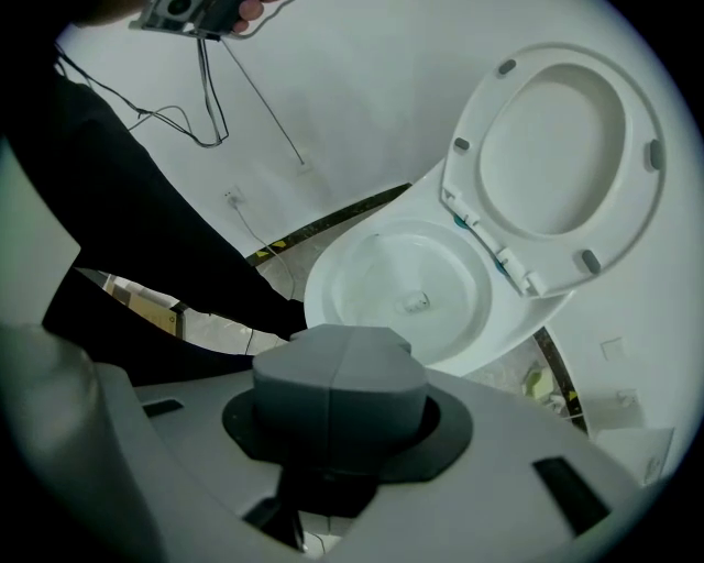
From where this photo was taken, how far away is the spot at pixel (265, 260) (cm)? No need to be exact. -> It's 90 cm away.
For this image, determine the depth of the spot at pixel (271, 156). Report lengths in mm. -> The depth is 533 mm.
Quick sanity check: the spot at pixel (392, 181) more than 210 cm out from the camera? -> no
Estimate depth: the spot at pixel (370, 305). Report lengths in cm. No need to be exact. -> About 44 cm.
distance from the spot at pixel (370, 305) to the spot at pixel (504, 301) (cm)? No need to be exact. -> Straight line: 31 cm.
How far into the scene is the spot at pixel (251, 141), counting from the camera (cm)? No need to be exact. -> Its depth is about 45 cm.
